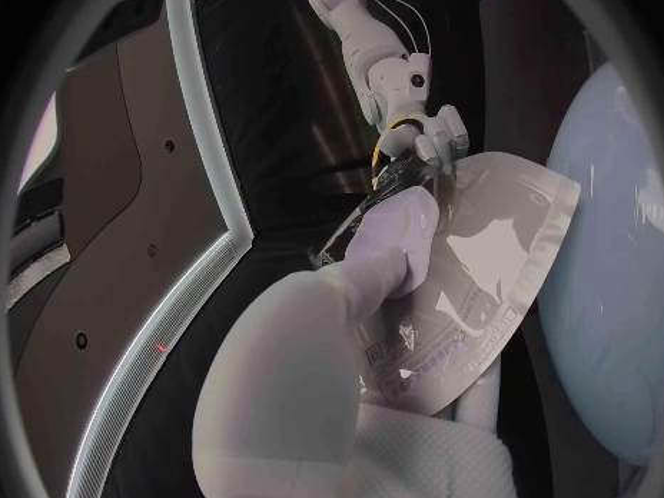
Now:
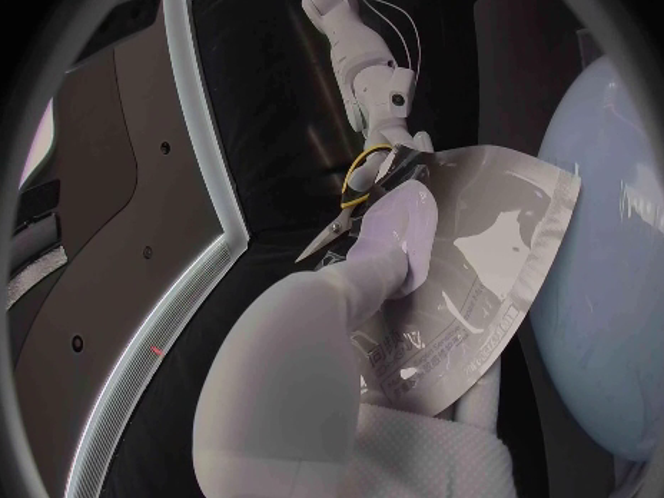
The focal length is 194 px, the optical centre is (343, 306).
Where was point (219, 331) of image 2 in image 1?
[223, 329]
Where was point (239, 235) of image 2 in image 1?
[244, 233]
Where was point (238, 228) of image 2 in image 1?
[242, 226]
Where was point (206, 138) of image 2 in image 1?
[211, 136]
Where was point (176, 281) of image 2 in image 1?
[180, 278]
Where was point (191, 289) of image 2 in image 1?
[195, 287]
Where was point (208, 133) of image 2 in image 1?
[212, 132]
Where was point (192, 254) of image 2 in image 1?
[196, 251]
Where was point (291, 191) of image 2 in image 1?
[295, 189]
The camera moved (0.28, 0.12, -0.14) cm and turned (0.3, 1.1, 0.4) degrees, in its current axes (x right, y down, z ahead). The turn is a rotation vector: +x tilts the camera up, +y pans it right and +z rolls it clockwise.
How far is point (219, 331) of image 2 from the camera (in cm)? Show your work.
Same point in image 1: (223, 329)
Lens distortion: too large to triangulate
Depth ≈ 101.8 cm
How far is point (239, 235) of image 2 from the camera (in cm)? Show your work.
Same point in image 1: (244, 233)
Lens distortion: too large to triangulate
Depth ≈ 151.4 cm
